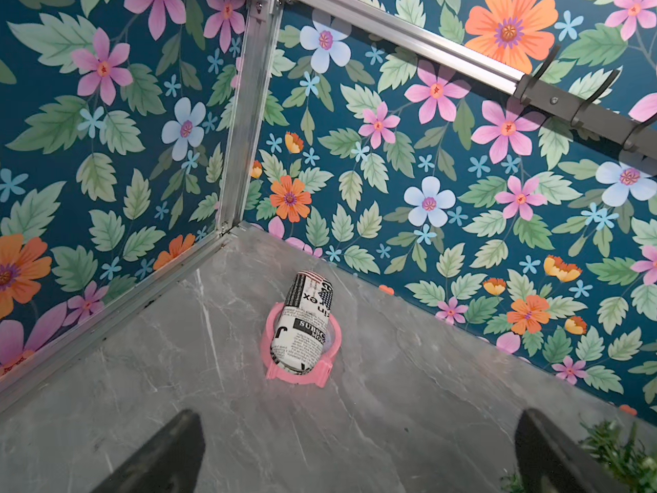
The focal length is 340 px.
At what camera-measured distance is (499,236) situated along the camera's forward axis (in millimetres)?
576

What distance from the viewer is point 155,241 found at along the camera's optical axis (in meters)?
0.57

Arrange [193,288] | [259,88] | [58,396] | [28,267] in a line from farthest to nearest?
1. [259,88]
2. [193,288]
3. [28,267]
4. [58,396]

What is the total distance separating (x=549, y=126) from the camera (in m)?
0.48

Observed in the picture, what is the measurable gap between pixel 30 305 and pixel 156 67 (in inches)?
11.44

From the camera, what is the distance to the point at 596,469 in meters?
0.07

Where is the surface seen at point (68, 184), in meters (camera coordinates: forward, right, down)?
(0.403, -0.277, -0.064)

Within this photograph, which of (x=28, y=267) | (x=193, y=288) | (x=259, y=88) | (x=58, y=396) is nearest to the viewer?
(x=58, y=396)

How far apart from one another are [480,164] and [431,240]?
15.4cm

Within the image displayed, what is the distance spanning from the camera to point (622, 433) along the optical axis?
0.55 meters

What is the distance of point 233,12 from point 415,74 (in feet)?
0.93

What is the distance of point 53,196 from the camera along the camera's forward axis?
1.294 feet

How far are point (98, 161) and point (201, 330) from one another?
0.734 ft

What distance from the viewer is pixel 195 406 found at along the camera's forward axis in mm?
400

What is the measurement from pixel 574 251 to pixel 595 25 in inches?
12.58

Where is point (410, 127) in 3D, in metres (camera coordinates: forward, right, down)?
(0.554, 0.138, -0.186)

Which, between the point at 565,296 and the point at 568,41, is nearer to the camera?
the point at 568,41

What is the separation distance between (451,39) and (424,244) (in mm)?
321

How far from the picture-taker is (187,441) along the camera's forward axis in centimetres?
9.2

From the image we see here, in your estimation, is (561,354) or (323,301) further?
(561,354)

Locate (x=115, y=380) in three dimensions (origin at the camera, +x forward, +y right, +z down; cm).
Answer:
(39.9, -22.2, 13.2)

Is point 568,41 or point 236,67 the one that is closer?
point 568,41

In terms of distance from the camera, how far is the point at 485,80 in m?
0.46
